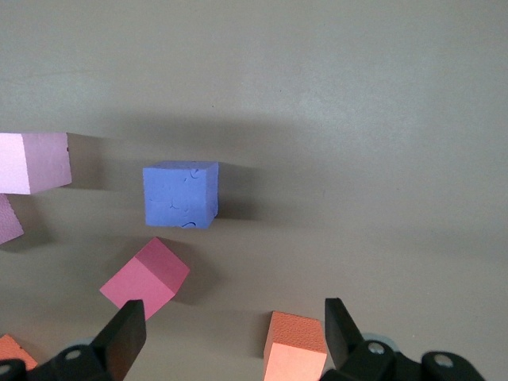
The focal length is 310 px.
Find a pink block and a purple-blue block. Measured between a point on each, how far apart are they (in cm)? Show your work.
Pink block: pixel (152, 277), depth ≈ 31.8 cm
Purple-blue block: pixel (180, 188), depth ≈ 29.5 cm
Gap across the image ≈ 9.9 cm
Depth gap = 31.8 - 29.5 = 2.3 cm
Total distance = √(gap across the image² + depth gap²) = √(9.9² + 2.3²) = 10.2 cm
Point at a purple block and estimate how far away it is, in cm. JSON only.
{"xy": [11, 229], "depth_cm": 36.5}
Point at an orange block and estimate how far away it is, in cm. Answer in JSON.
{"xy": [295, 348], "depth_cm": 32.6}
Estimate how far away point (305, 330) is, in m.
0.357
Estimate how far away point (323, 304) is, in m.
0.377
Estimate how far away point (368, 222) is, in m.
0.351
